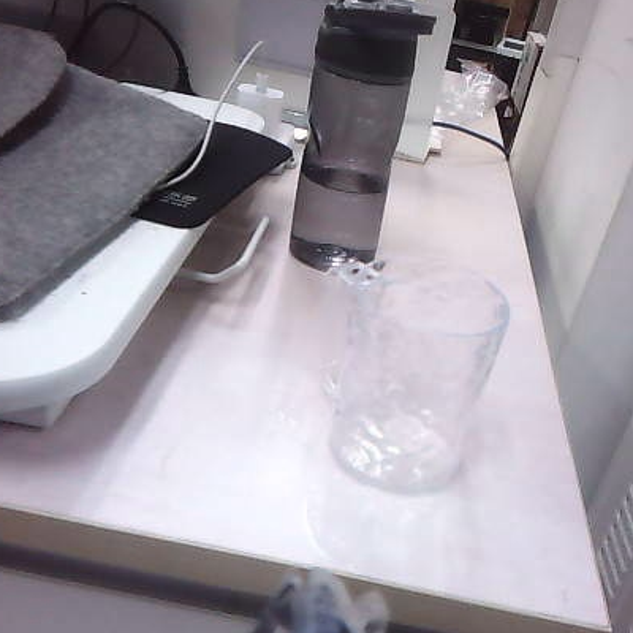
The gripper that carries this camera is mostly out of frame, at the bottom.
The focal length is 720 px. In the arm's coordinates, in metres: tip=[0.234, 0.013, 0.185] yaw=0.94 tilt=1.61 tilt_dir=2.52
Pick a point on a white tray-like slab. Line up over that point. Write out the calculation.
White tray-like slab: pixel (26, 352)
Where the gripper would land: below the image
Offset right in the image ≈ -0.137 m
Offset up in the image ≈ 0.211 m
Image right, in the arm's axes = (cos(yaw), sin(yaw)) = (cos(0.94), sin(0.94)) = (0.590, 0.808)
Image up, in the arm's axes = (-sin(yaw), cos(yaw)) = (-0.808, 0.590)
Move = offset right × image right + offset up × image up = -0.137 × (0.590, 0.808) + 0.211 × (-0.808, 0.590) = (-0.251, 0.014) m
New position = tip + move = (0.234, 0.013) + (-0.251, 0.014) = (-0.017, 0.027) m
Length of the move = √((-0.251)² + 0.014²) = 0.251 m
Lined up before moving (within 0.02 m)? 0.251 ≥ 0.02, so no
